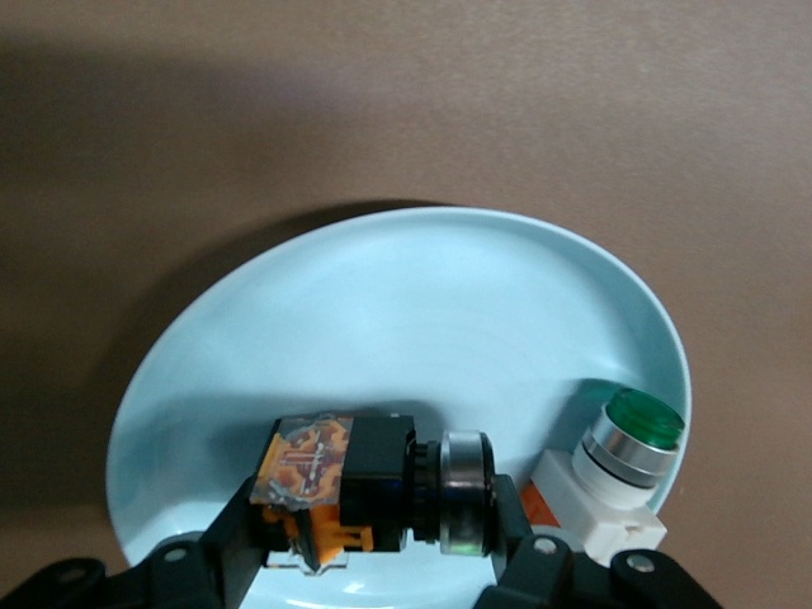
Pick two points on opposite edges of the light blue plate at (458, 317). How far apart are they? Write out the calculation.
True size: about 15.4 cm
Edge pixels: (118, 415), (662, 307)
Apparent size = sqrt((662 - 118)^2 + (415 - 307)^2) = 555 px
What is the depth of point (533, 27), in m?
0.123
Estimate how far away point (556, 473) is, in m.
0.174
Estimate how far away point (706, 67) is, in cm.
13.5
